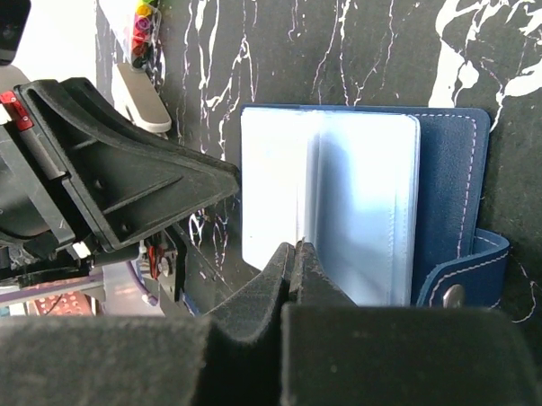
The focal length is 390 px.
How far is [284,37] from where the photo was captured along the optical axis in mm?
212

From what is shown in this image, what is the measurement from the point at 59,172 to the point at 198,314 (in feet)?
0.634

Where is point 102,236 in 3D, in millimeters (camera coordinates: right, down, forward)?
(-98, 20, 241)

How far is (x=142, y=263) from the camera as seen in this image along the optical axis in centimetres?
48.8

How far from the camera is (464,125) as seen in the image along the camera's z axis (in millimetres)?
124

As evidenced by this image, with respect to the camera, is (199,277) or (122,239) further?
(199,277)

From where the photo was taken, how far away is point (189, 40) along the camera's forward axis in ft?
1.035

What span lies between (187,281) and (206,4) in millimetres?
246

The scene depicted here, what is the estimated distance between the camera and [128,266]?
526 millimetres

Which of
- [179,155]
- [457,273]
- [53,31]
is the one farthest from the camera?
[53,31]

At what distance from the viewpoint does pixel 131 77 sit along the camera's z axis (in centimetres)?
39.1

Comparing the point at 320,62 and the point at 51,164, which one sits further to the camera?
the point at 51,164

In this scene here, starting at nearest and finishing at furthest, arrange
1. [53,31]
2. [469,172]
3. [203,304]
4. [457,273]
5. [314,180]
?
1. [457,273]
2. [469,172]
3. [314,180]
4. [203,304]
5. [53,31]

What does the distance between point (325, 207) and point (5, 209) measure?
0.608ft

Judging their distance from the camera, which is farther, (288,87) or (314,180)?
(288,87)

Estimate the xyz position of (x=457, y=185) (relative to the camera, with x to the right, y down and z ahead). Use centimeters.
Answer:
(6.5, -0.6, 12.9)

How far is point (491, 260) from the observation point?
108mm

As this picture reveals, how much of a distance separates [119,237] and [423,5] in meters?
0.202

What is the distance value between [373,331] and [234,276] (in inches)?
10.60

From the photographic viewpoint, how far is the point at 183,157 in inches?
9.55

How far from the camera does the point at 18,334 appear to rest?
3.5 cm

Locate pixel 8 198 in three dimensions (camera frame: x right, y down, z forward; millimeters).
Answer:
(-146, -3, 235)

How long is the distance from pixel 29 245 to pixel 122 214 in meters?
0.172
